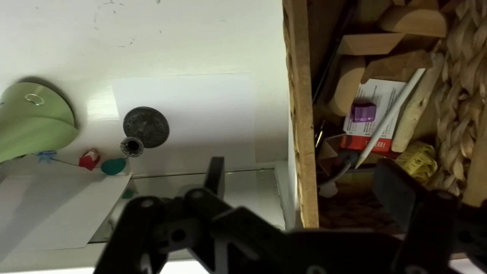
Teleop here, how wide is the purple block at [362, 114] so I can set the jaws? I need it in centimeters.
2.6 cm

Guess how far the yellow tape measure at [415, 160] is from the lens.
a: 12.4 cm
b: 55.2 cm
c: 33.6 cm
d: 20.4 cm
c: 33.6 cm

